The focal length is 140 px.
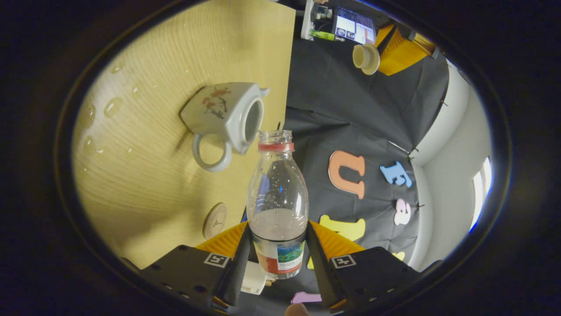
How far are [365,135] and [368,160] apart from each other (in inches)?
7.57

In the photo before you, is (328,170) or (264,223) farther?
(328,170)

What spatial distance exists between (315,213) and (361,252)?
0.638 metres

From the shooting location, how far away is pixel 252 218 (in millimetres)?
111

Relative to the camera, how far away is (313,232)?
112 mm

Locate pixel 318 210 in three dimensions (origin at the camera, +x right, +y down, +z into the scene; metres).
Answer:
(0.196, 0.219, 0.673)

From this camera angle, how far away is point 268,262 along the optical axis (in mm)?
115

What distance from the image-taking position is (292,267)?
0.117 meters

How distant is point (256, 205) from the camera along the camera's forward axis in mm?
108

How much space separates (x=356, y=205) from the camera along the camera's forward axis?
693mm

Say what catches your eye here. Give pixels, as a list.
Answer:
- water bottle [277, 197]
- lidless teapot [228, 116]

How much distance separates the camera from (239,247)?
8.7 cm

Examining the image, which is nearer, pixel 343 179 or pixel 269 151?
pixel 269 151

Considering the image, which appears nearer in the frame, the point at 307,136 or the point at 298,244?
the point at 298,244

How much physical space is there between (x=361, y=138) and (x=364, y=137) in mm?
32

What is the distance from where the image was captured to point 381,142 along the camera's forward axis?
79.9 centimetres

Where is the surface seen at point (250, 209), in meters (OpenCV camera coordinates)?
(-0.023, 0.034, 0.111)

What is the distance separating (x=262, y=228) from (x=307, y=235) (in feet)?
0.151
